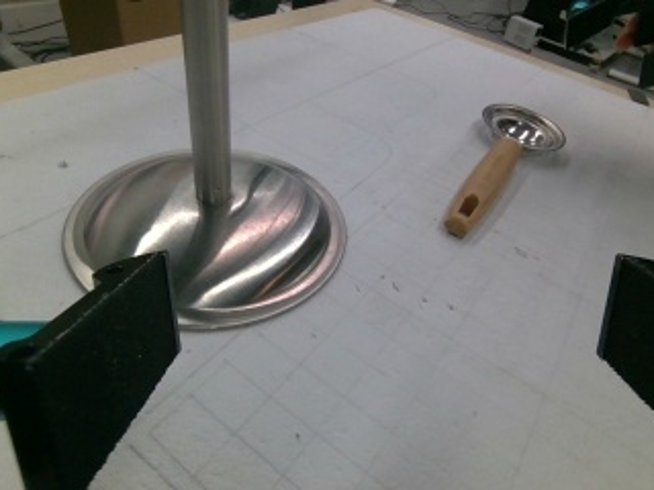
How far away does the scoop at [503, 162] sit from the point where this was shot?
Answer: The estimated depth of the scoop at [503, 162] from the camera is 32.4 cm.
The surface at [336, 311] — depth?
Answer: The distance from the camera to the surface at [336, 311] is 22.0 cm.
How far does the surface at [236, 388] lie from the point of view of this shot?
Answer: The distance from the camera to the surface at [236, 388] is 18.1 cm.
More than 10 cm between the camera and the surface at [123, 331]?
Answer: No
